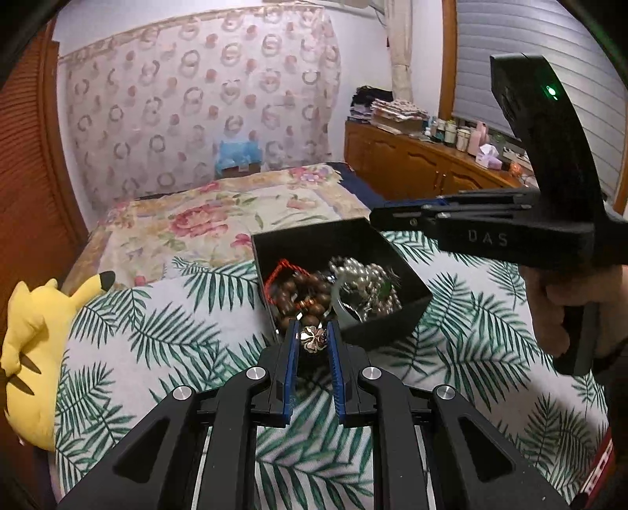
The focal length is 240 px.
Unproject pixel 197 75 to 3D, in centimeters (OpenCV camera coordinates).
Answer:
(-86.7, -143.1, 121.6)

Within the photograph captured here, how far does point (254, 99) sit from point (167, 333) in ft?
6.40

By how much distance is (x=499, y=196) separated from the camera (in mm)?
122

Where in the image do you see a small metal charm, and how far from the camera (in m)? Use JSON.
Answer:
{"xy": [312, 340], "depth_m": 0.125}

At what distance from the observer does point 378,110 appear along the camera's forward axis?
1.48 m

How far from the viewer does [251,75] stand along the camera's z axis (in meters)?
1.39

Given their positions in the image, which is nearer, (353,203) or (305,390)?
(305,390)

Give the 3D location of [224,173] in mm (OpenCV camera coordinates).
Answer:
(-679, -711, 1657)

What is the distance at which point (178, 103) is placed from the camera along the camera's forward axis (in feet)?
4.24

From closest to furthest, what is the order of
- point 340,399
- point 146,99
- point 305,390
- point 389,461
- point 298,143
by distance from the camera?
point 389,461
point 340,399
point 305,390
point 146,99
point 298,143

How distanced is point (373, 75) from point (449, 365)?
239.4 centimetres

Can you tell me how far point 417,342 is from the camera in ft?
0.68

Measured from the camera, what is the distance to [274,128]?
1744mm

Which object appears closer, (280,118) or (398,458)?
(398,458)

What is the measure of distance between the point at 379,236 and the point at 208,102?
190.0 cm

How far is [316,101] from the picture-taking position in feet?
5.51

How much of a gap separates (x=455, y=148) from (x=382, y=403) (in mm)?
1827

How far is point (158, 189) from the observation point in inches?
63.72
